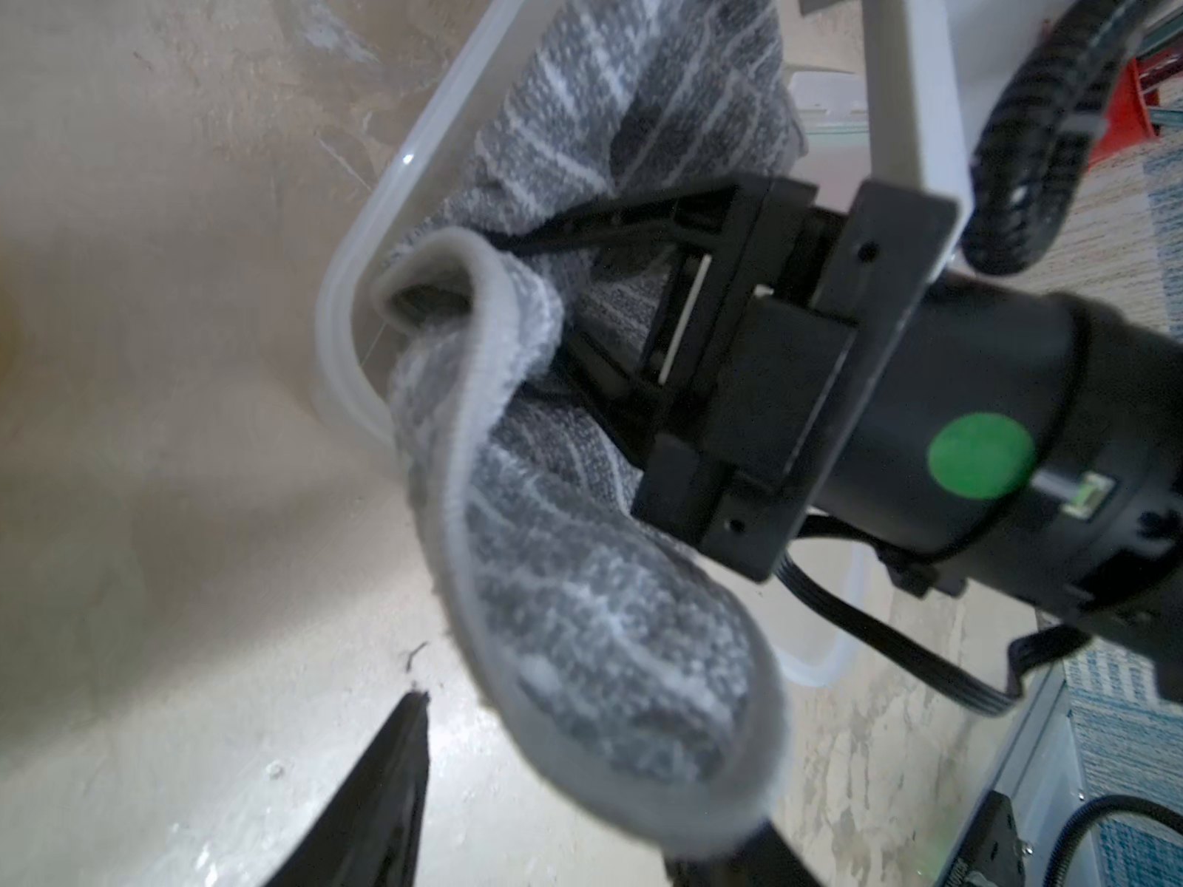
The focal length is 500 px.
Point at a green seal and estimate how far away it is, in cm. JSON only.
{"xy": [979, 451], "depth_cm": 9.1}
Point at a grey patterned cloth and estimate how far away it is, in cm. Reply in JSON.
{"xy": [673, 678], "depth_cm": 6.4}
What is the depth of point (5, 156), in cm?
11.0
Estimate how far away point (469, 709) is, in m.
0.16
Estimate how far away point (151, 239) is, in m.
0.12
